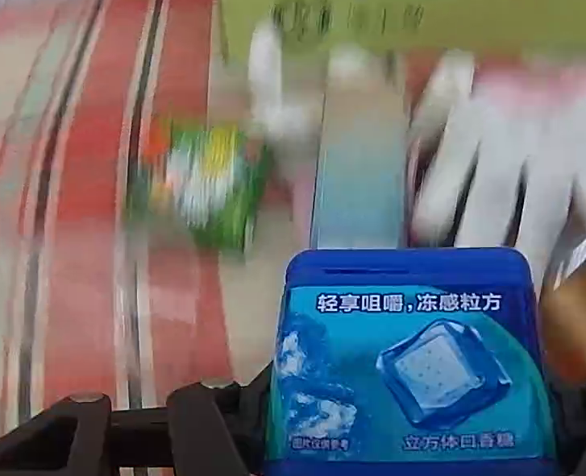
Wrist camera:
1. Quick one: the blue chewing-gum box @ x=409, y=377 or the tall purple-teal box @ x=357, y=167, which is farther out from the camera?
I think the tall purple-teal box.
2. How far is it from the tall purple-teal box @ x=357, y=167 over to the small green box @ x=200, y=183? I need it in cm.
Approximately 7.3 cm.
3. Looking at this photo, what's the depth of the spot at x=199, y=67? I need it in cm.
Roughly 36.5 cm from the viewpoint.
4. What distance separates the spot at x=473, y=327 from the camera? I need it in cm.
10.9 cm from the camera.
5. What's the distance from my viewpoint to the small green box @ x=200, y=183? I need it in cm.
It's about 27.5 cm away.
6. Please report the distance between the lens and the spot at x=471, y=208. I need it in cm.
Depth: 22.4 cm.
7. Could you estimate how far the spot at x=277, y=220 is from the camera? I need it in cm.
I'd estimate 28.8 cm.
8. For the spot at x=86, y=28 and the spot at x=473, y=367, which is farther from the camera?
The spot at x=86, y=28 is further.
